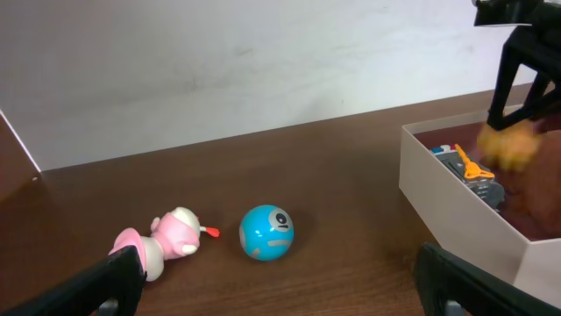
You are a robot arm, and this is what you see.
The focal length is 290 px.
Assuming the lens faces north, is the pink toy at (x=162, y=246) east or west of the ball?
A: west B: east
A
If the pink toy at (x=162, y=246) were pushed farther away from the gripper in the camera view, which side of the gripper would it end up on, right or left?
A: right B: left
B
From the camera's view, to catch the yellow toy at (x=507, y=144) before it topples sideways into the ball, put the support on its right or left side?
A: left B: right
A
